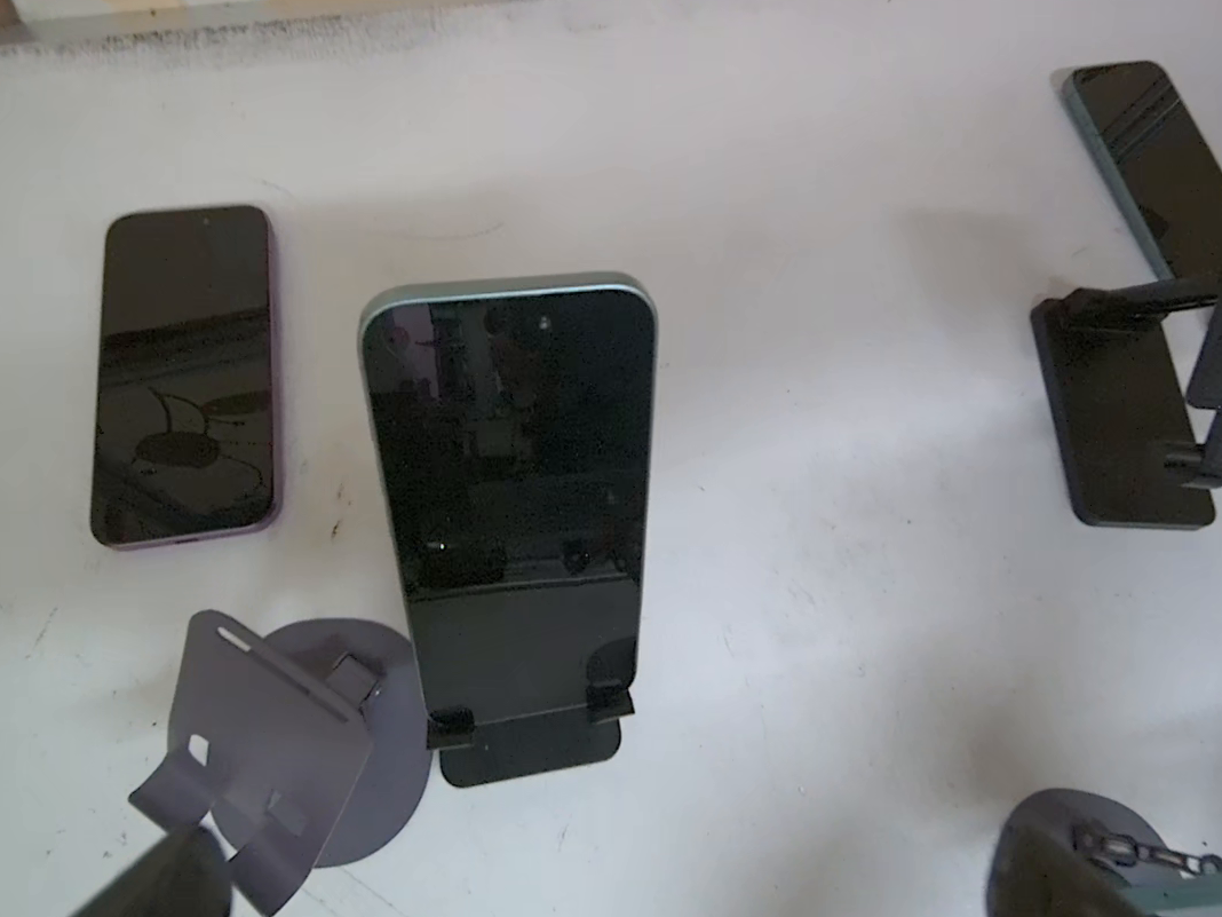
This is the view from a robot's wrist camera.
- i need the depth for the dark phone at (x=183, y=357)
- Close to 33.2 cm.
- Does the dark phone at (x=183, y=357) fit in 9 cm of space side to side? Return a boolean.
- true
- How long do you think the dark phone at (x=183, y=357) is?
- close to 14.5 cm
